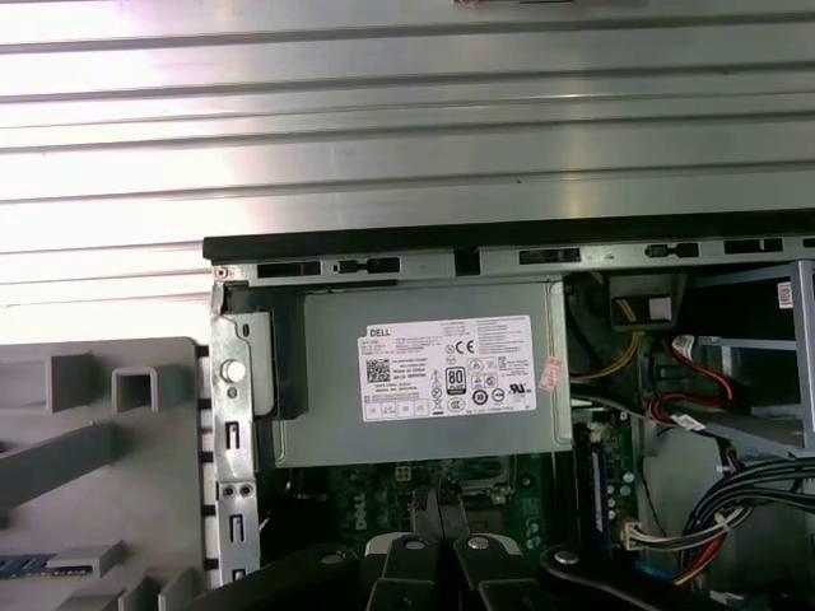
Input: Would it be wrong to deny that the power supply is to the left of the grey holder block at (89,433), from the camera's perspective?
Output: no
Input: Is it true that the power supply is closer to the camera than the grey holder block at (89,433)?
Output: yes
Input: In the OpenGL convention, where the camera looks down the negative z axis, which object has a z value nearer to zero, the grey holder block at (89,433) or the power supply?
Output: the power supply
